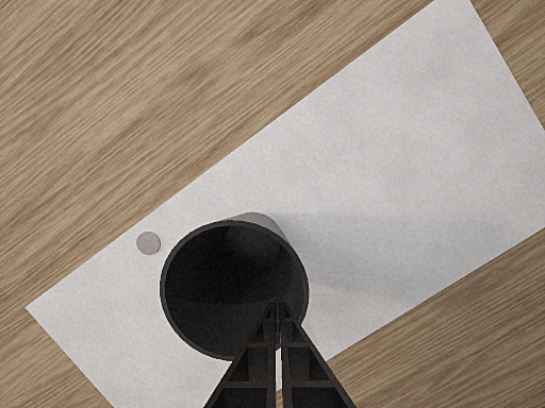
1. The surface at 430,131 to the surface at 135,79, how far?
approximately 0.267 m
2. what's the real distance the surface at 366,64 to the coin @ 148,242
approximately 0.257 m
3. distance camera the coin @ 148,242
approximately 0.236 m
